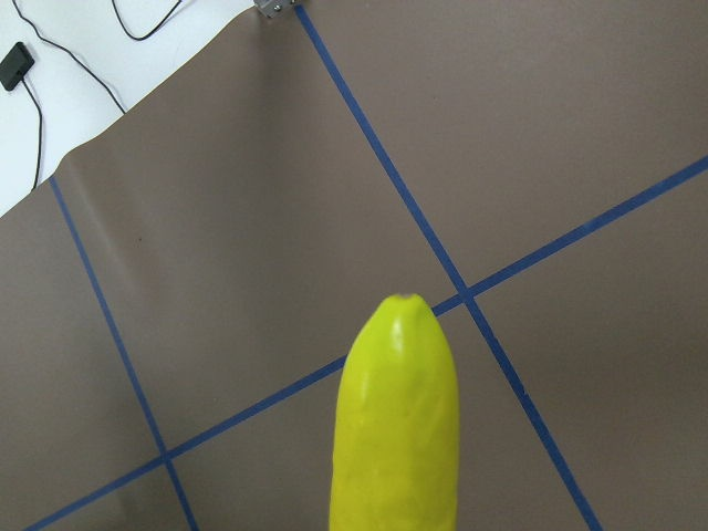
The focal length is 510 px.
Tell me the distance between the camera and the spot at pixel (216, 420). 0.580 m
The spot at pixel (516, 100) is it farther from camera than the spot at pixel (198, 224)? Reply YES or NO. NO
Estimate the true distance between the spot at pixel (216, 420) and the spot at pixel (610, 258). 0.444 m
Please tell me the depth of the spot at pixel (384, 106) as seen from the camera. 0.526 m
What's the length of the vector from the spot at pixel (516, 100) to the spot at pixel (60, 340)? 0.622 m
